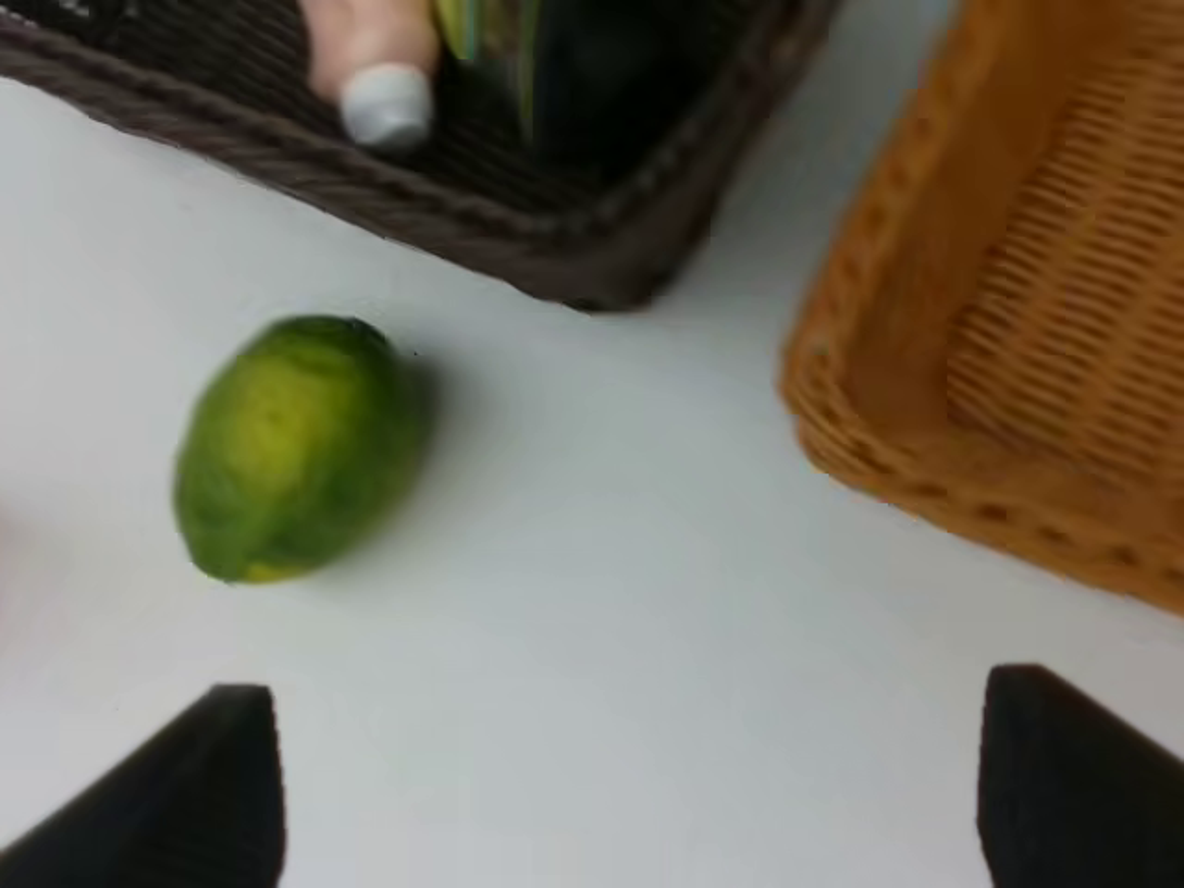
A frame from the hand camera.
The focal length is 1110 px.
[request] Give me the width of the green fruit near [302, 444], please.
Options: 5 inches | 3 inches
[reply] 3 inches
